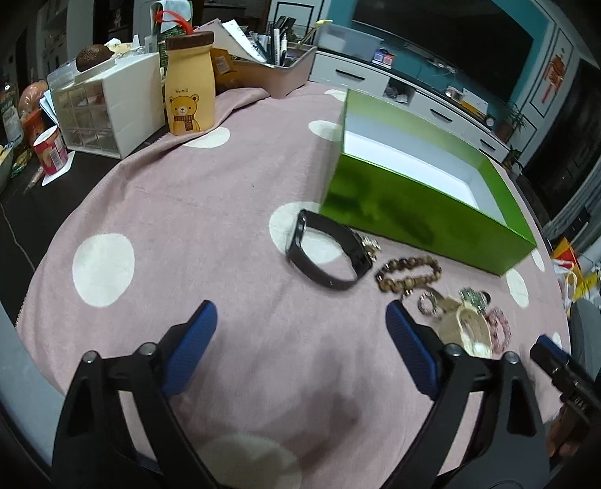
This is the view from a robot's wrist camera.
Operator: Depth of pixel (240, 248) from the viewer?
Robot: around 18.1 cm
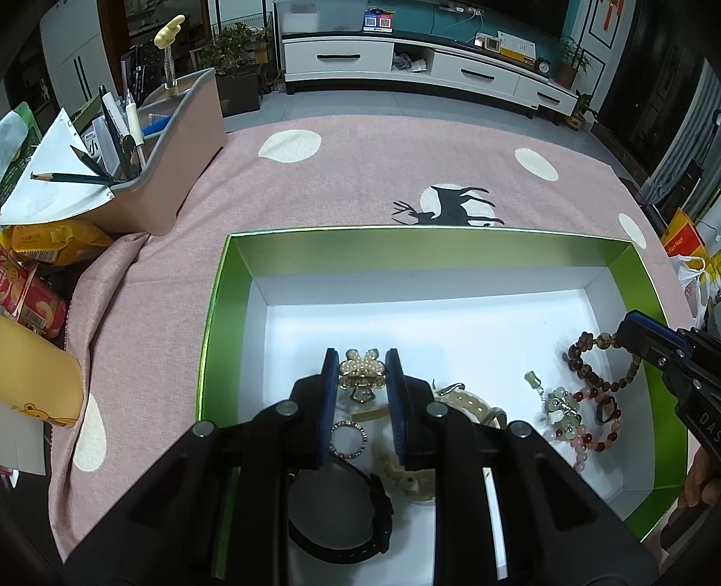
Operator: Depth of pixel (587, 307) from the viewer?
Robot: around 18.5 cm
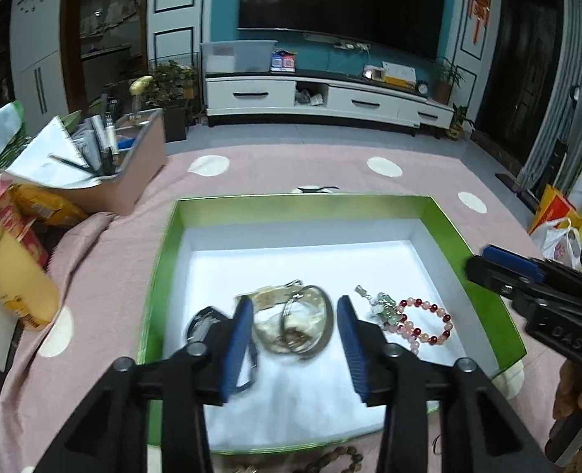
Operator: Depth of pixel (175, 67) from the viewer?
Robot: around 135.5 cm
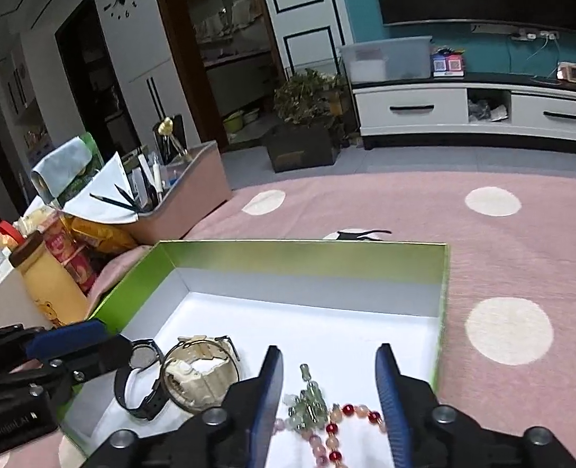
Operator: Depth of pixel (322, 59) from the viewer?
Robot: around 185.2 cm
